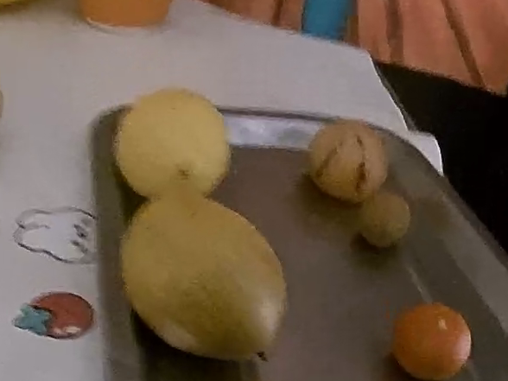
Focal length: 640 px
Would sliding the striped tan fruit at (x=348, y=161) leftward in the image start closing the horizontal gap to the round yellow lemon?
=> yes
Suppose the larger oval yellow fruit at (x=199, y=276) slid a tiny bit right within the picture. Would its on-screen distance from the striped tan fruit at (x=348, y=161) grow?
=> no
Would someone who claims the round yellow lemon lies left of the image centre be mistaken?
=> no
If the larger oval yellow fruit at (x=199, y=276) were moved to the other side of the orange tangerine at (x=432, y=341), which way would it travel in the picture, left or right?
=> right
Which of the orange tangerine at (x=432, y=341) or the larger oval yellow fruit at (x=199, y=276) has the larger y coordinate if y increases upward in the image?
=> the larger oval yellow fruit
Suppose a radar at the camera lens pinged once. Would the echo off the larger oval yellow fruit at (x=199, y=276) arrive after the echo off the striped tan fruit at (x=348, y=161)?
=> no
